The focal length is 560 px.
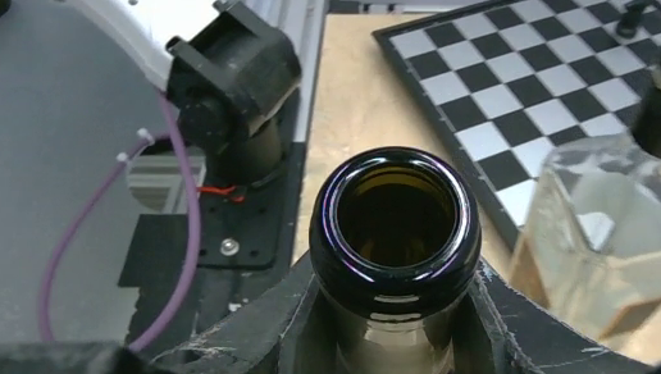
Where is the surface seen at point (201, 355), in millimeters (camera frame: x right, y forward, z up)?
(-17, 79, -23)

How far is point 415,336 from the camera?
10.1 cm

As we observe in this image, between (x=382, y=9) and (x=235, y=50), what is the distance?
0.328 metres

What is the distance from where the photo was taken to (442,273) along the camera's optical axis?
89mm

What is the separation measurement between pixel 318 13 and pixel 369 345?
56.5cm

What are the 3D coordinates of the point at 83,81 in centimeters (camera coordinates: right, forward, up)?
(-23.9, 57.8, 10.4)

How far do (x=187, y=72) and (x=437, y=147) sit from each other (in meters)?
0.230

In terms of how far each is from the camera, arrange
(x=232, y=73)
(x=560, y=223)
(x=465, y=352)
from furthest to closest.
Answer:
(x=232, y=73)
(x=560, y=223)
(x=465, y=352)

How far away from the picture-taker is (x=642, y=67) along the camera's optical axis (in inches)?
19.97

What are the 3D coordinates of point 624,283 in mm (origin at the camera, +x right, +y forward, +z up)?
(130, 231, -43)

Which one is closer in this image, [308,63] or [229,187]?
[229,187]

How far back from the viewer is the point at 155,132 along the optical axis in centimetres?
52.7

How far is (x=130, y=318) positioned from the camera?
0.421 metres

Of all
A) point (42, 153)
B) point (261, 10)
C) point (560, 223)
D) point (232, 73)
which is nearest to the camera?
point (560, 223)

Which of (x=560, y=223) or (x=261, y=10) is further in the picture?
(x=261, y=10)

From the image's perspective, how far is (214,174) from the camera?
1.544ft

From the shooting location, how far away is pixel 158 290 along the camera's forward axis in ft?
1.410

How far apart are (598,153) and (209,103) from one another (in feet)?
0.809

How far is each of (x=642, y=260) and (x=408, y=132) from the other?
308mm

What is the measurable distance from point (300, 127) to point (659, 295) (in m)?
0.353

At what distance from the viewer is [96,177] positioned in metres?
0.501

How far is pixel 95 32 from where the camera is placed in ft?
2.042

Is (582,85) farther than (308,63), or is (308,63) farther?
(308,63)
